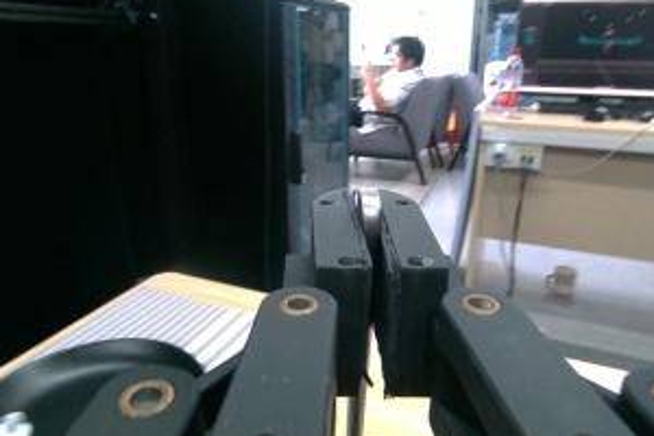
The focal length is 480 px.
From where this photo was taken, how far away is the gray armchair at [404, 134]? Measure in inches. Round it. 136
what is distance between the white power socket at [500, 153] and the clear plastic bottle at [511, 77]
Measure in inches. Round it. 11
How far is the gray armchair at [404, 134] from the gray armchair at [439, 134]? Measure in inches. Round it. 22
